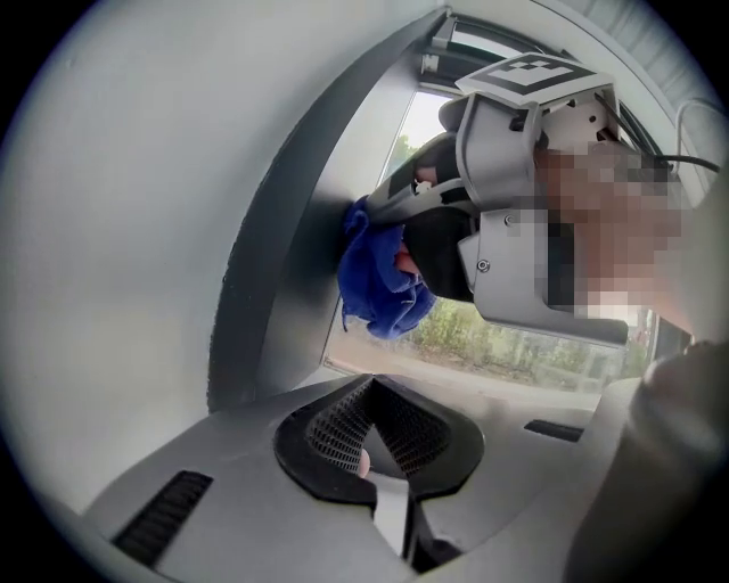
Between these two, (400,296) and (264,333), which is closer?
(264,333)

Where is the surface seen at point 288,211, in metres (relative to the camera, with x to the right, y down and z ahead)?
(-0.046, -0.046, 0.089)

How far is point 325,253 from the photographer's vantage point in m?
0.135

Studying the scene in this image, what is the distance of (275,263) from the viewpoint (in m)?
0.088

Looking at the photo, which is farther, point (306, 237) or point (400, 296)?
point (400, 296)

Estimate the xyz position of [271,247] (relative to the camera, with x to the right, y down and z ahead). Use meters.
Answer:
(-0.055, -0.025, 0.088)

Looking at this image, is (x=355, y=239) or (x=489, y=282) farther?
(x=355, y=239)

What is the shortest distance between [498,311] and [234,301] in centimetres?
15.1

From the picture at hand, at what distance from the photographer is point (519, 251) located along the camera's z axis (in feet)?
0.226

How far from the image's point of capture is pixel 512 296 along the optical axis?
0.241 ft

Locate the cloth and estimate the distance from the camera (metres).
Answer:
[381,290], 0.152 metres

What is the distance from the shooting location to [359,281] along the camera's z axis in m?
0.157

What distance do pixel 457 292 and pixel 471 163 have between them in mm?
82

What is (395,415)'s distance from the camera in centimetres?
6.5

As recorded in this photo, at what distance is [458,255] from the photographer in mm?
111

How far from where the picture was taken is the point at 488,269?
0.083 meters

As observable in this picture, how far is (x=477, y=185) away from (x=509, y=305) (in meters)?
0.065
